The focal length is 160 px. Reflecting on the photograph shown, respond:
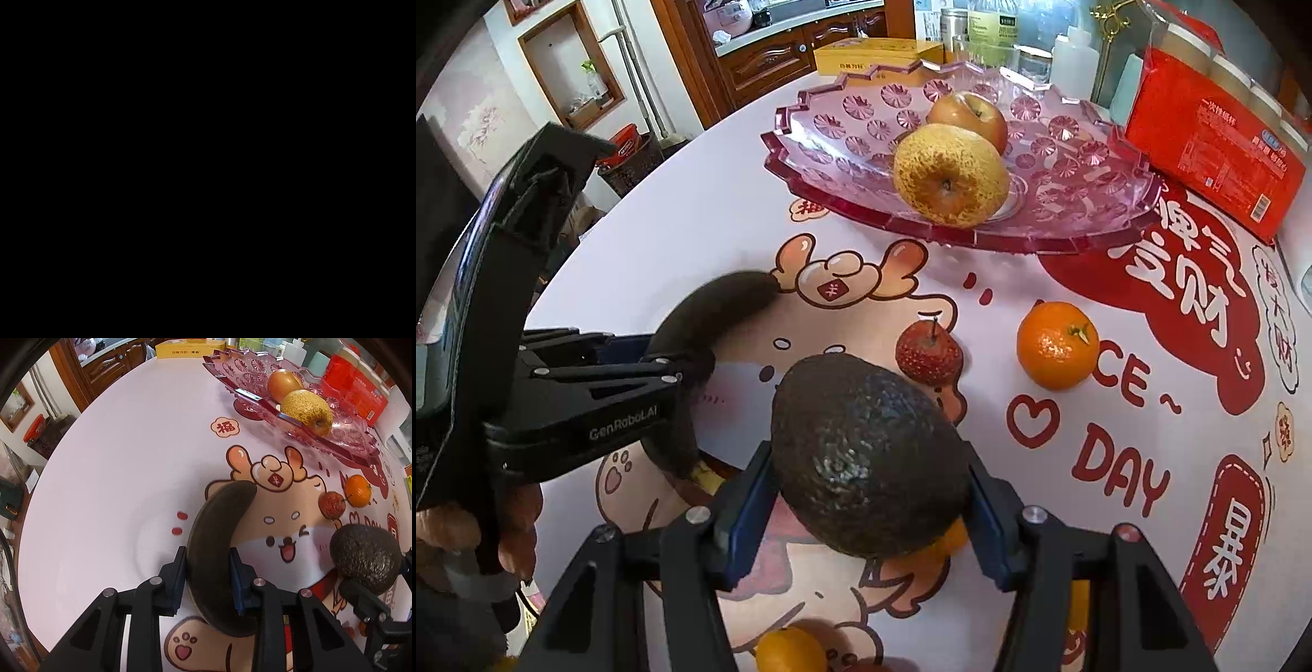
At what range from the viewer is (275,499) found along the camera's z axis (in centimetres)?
14.7

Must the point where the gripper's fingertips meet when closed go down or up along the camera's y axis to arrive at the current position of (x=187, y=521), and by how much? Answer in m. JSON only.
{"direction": "up", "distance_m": 0.026}

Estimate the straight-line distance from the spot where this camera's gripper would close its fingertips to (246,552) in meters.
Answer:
0.036

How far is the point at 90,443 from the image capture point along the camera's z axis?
166mm

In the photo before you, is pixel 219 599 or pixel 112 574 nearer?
pixel 219 599

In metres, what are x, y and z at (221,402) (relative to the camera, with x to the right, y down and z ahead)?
(0.024, -0.161, 0.191)

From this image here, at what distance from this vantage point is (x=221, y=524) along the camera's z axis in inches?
4.36

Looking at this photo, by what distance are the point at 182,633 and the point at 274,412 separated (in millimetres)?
196

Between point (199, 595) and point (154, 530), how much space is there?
0.229 feet

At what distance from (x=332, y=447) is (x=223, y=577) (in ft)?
0.429

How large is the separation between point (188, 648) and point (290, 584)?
0.112 m

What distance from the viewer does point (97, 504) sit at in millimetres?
140

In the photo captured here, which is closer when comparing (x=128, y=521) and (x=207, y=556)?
(x=207, y=556)

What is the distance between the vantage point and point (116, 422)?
0.178 m

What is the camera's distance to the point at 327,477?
0.525 ft

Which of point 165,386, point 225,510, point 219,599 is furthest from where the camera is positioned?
point 165,386

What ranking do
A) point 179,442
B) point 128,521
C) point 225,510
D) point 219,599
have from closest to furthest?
1. point 219,599
2. point 225,510
3. point 128,521
4. point 179,442

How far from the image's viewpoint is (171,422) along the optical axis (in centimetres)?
17.4

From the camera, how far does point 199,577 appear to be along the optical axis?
9.5 cm

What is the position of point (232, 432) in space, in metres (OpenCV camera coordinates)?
(0.033, -0.096, 0.171)

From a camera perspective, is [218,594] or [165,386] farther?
[165,386]

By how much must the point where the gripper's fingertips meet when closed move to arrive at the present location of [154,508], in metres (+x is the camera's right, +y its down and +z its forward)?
(-0.046, -0.038, 0.010)

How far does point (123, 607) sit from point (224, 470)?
0.142 meters

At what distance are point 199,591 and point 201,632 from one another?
5.6 centimetres

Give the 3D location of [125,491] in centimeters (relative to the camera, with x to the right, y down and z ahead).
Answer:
(-8.1, -2.1, 14.5)

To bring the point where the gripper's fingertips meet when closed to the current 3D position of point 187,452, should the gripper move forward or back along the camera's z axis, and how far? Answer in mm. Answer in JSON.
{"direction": "forward", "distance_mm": 29}

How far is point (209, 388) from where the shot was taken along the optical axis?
0.672 ft
